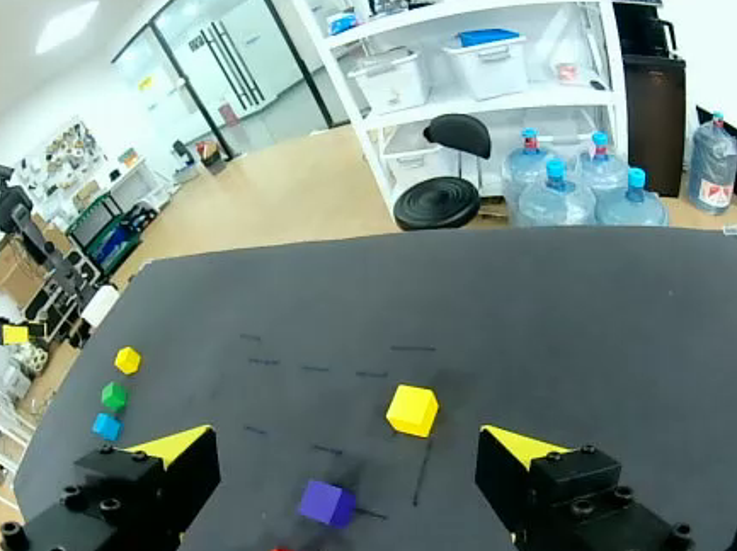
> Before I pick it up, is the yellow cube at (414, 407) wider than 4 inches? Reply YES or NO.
NO.
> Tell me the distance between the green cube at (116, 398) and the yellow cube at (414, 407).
Approx. 18.2 inches.
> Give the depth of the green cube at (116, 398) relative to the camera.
Approx. 17.8 inches.
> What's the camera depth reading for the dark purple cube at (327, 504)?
Approx. 9.4 inches.
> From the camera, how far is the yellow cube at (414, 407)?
Approx. 10.8 inches.
